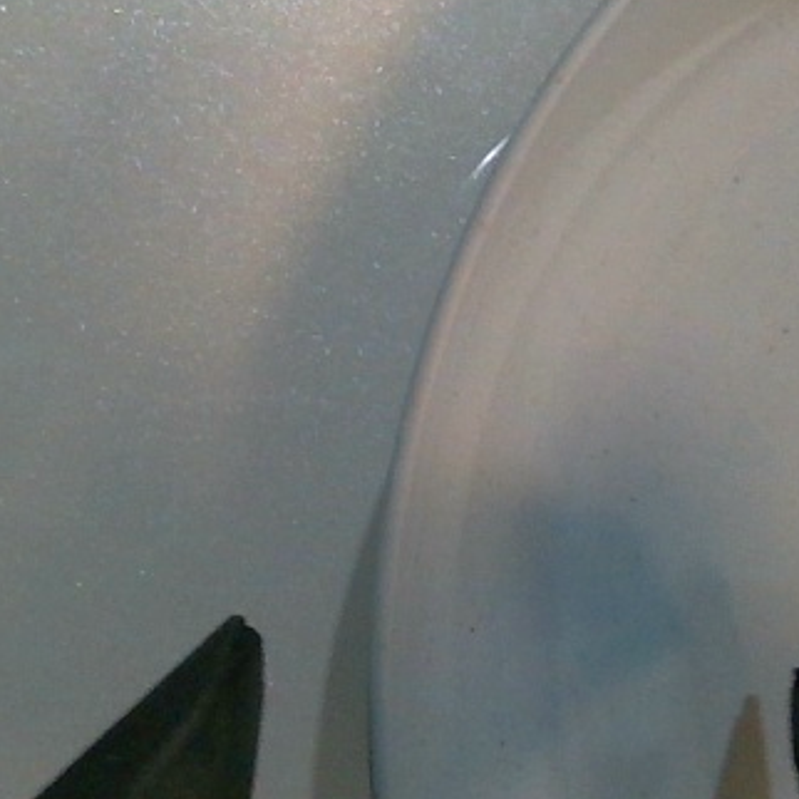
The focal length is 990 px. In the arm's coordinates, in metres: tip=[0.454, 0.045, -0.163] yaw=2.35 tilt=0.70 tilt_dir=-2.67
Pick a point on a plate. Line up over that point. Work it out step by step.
Plate: pixel (760, 388)
Where the gripper would land: (509, 664)
Error right in the picture ≈ 0.028 m
Error up in the picture ≈ 0.031 m
Picture right, in the arm's axes = (cos(yaw), sin(yaw)) = (cos(2.35), sin(2.35)) = (-0.703, 0.711)
Picture up, in the arm's axes = (-sin(yaw), cos(yaw)) = (-0.711, -0.703)
Move = error right × picture right + error up × picture up = 0.028 × (-0.703, 0.711) + 0.031 × (-0.711, -0.703) = (-0.042, -0.002) m
Target = tip + move = (0.454, 0.045) + (-0.042, -0.002) = (0.412, 0.043) m
Distance to move = √((-0.042)² + (-0.002)²) = 0.042 m
Lined up before the move (within 0.02 m)? 0.042 ≥ 0.02, so no
